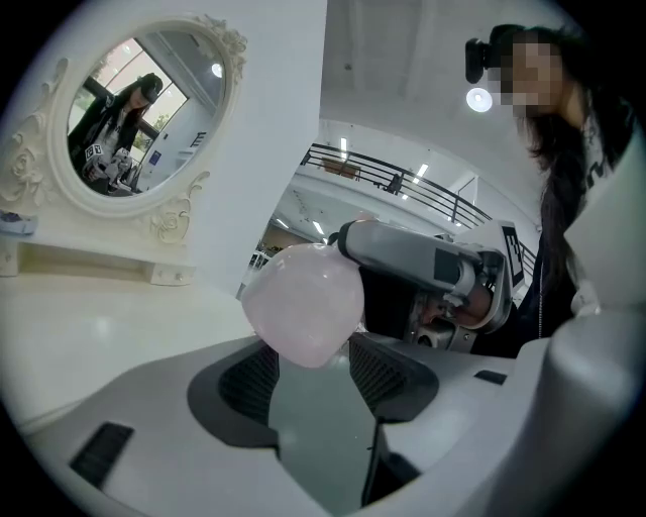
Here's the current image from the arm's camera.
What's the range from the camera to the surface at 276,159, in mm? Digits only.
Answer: 761
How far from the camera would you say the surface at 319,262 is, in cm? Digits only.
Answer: 8.8
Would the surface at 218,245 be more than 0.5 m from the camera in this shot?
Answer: Yes
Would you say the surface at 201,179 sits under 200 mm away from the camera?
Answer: No
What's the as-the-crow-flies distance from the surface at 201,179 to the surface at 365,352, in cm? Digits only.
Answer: 65.8
